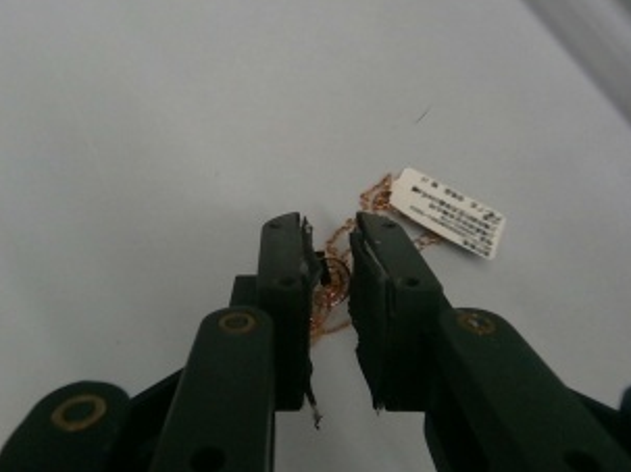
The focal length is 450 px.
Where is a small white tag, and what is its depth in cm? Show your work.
Pixel: (467, 221)
Edges: (392, 185), (498, 238)
Span in pixels = √((498 − 392)² + (238 − 185)²) = 119 px
Physical span ≈ 3.2 cm
Distance = focal length × physical span / span in pixels = 450 × 3.2 / 119 = 12.1 cm
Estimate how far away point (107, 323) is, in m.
0.124
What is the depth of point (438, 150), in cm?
12.5
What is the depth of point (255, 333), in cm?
6.9
